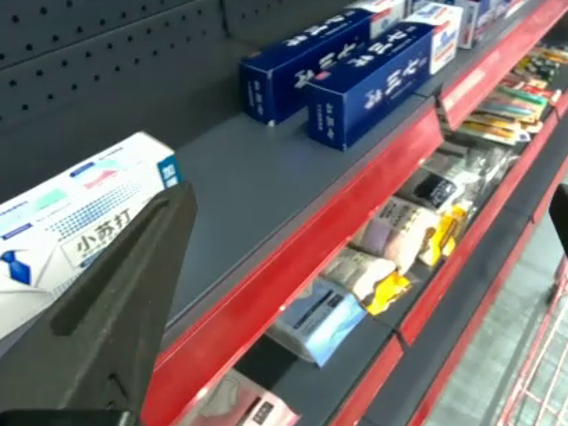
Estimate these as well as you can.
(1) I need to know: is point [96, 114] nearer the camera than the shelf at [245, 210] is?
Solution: No
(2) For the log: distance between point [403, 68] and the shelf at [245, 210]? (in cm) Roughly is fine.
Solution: 20
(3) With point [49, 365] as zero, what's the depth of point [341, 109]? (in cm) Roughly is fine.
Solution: 28
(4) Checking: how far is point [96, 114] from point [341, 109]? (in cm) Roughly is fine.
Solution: 27
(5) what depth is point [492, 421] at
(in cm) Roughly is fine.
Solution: 109
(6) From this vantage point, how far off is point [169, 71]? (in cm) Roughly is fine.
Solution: 56
